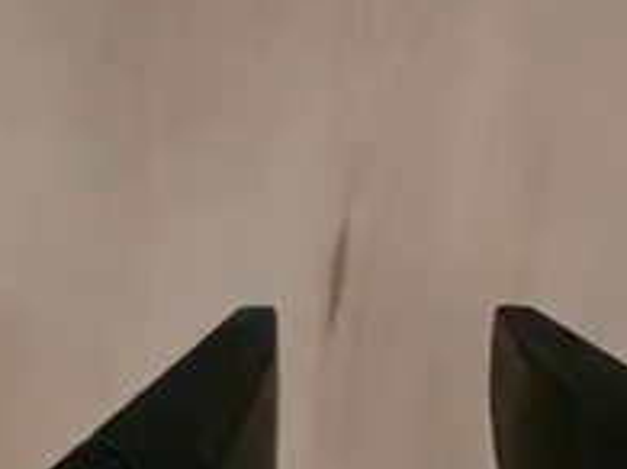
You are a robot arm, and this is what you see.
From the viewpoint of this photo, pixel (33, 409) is 0.256 m away.
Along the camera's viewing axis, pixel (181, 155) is 0.257 m out.
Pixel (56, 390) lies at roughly 0.256 m from the camera.
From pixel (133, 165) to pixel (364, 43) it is 0.065 m.
